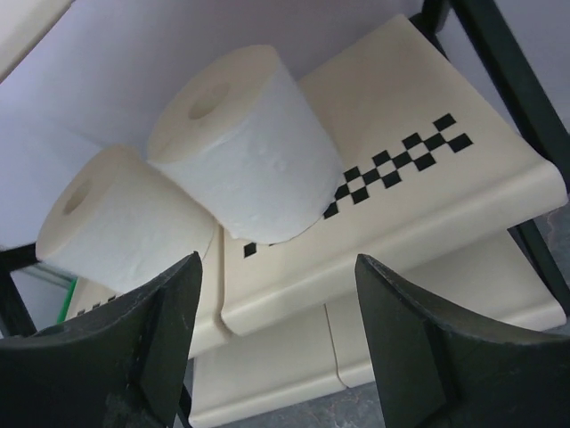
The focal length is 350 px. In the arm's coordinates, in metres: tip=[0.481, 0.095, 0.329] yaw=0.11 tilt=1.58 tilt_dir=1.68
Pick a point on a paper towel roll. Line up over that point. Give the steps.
Paper towel roll: at (240, 138)
Where the gripper would land: (352, 325)
Offset right in the image: about -0.018 m
Offset up in the image: about 0.083 m
Image right, in the arm's axes = (cos(yaw), sin(yaw)) = (cos(0.11), sin(0.11)) = (0.994, 0.110)
Image up, in the arm's axes = (-sin(yaw), cos(yaw)) = (-0.110, 0.994)
Move = offset right * image right + offset up * image up = -0.018 * (0.994, 0.110) + 0.083 * (-0.110, 0.994) = (-0.027, 0.081) m
New position = tip + move = (0.481, 0.095) + (-0.027, 0.081) = (0.454, 0.176) m
Length of the move = sqrt((-0.027)^2 + 0.081^2) = 0.085 m
Lined up to begin with (within 0.02 m)? 0.085 >= 0.02, so no
